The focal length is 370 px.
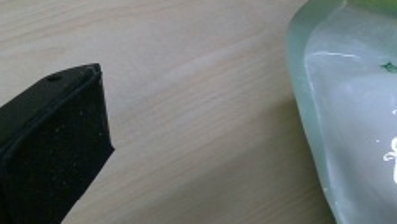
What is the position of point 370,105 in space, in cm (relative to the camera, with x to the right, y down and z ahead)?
(6.0, -0.2, 12.3)

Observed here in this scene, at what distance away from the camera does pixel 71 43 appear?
169mm

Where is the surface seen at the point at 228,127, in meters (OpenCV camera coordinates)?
(0.013, 0.006, 0.158)

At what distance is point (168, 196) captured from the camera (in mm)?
152

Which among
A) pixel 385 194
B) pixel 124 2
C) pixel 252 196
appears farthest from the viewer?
pixel 124 2

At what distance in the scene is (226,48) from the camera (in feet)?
0.55

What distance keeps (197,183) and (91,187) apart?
1.57 inches

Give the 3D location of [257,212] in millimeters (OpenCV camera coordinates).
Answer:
(24, 40, 150)

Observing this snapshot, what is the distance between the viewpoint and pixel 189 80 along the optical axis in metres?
0.16

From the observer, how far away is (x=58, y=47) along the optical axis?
0.553 feet

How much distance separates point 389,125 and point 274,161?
1.99 inches

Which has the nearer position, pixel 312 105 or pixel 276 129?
pixel 312 105

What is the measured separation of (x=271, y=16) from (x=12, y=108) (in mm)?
125

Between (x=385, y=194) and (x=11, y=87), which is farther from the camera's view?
(x=11, y=87)

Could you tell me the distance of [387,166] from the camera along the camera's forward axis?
11.6 cm

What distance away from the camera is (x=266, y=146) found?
6.15 inches

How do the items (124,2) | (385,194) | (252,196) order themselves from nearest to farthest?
(385,194), (252,196), (124,2)

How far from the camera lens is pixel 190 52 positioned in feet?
0.55

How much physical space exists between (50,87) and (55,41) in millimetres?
95

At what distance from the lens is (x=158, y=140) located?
158 mm

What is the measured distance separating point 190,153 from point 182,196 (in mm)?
17

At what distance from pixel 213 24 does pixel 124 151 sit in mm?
67

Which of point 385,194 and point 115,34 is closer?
point 385,194
